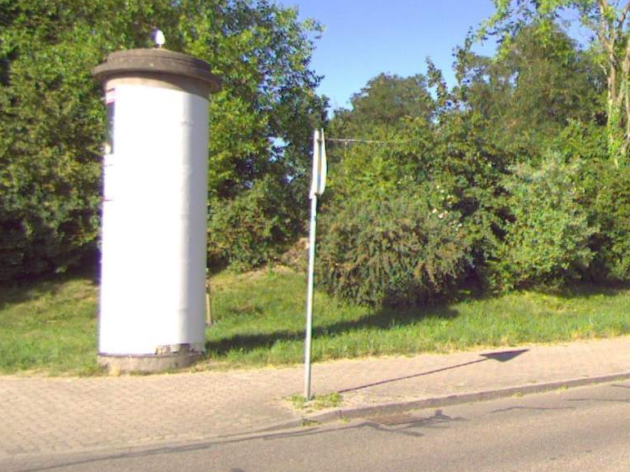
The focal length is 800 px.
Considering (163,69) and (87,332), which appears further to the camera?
(87,332)

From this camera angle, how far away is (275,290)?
18.5 metres

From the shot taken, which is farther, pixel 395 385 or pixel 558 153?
pixel 558 153

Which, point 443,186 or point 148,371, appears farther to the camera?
point 443,186

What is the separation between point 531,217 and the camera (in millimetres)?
18059

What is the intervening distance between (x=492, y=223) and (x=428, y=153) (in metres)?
2.60

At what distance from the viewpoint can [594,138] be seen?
22.4 meters

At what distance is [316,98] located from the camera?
257 feet

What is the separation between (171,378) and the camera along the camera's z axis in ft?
34.0

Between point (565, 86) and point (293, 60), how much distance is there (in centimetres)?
2683

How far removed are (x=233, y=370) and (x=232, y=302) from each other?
7.06 metres

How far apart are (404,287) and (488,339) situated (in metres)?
4.07

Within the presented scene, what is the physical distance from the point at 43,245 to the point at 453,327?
448 inches

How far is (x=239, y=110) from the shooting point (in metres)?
19.9

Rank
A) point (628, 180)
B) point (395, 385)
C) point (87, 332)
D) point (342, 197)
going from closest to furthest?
point (395, 385)
point (87, 332)
point (628, 180)
point (342, 197)

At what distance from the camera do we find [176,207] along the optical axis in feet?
37.0

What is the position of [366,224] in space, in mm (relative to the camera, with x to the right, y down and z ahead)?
(1136, -250, 17460)

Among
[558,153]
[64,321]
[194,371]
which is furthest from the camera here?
[558,153]

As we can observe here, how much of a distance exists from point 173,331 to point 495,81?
51539 mm

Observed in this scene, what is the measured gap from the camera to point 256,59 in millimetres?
21435

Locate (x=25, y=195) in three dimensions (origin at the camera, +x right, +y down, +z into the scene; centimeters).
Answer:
(-674, -93, 2088)

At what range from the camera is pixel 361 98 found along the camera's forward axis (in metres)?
73.2

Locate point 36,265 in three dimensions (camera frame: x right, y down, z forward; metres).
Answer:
(-6.67, 0.72, 21.43)
